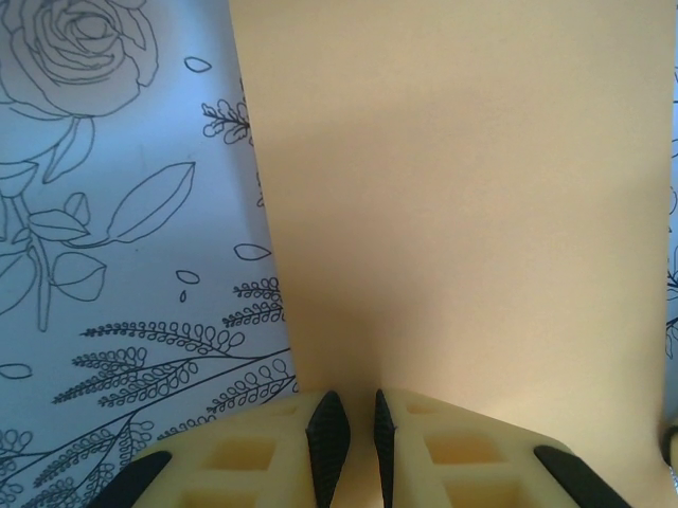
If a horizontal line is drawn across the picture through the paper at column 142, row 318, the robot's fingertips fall below it.
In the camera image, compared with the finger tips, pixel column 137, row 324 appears higher.
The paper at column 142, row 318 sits 48 mm from the gripper's fingertips.
